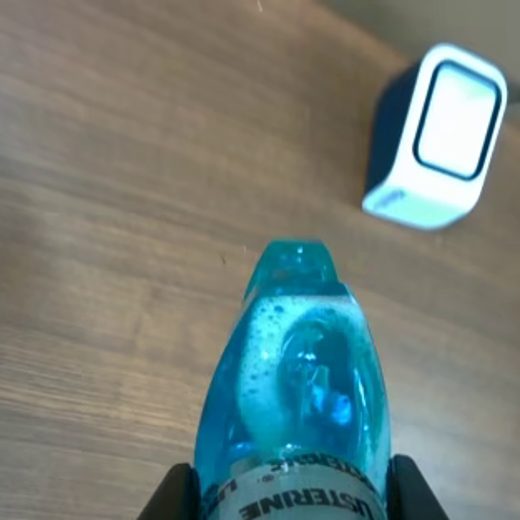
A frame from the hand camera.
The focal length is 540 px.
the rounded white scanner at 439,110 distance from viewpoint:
16 inches
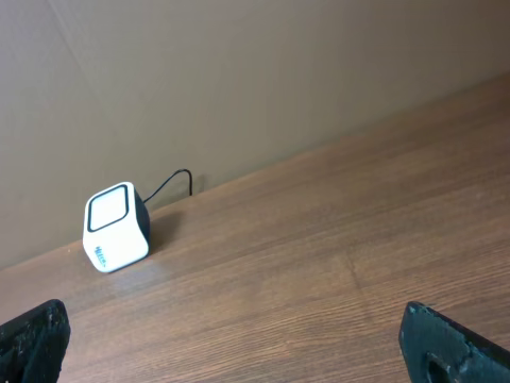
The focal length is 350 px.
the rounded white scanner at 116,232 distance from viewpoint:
20 inches
